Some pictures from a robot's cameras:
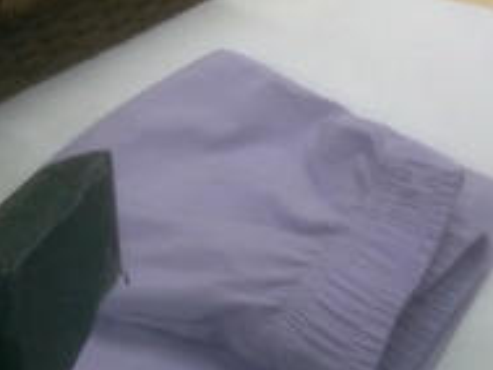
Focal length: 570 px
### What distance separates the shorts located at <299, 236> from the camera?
0.23 m.

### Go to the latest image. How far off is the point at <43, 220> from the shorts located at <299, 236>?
0.16 m.

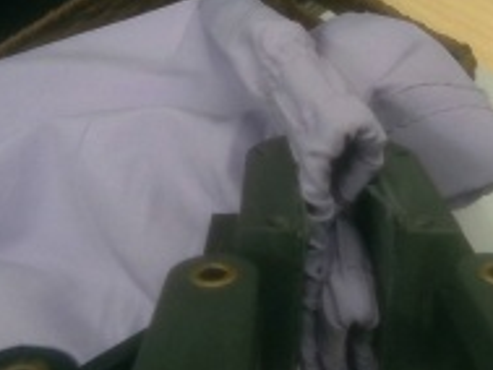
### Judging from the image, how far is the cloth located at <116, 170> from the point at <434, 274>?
0.09 m.

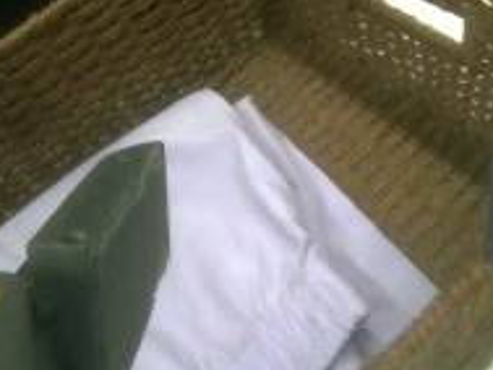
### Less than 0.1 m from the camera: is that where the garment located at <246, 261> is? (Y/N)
N.

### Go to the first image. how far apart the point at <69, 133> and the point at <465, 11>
0.32 m.

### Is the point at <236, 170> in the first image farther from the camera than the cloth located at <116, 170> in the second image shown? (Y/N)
Y.

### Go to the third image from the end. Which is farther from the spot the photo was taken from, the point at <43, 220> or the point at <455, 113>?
The point at <455, 113>.

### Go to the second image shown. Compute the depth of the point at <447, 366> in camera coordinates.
0.07 m.

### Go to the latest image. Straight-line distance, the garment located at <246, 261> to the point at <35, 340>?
0.24 m.

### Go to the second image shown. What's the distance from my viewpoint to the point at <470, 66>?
0.28 m.

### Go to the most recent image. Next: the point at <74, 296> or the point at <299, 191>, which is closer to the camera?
The point at <74, 296>.

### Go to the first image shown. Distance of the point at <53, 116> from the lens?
0.38 m.

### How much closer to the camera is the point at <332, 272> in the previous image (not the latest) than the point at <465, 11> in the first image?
0.35 m.

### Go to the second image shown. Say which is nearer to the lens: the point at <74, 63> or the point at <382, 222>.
The point at <382, 222>.

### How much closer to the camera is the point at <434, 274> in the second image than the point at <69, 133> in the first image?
0.29 m.

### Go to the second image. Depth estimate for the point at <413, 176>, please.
0.09 m.

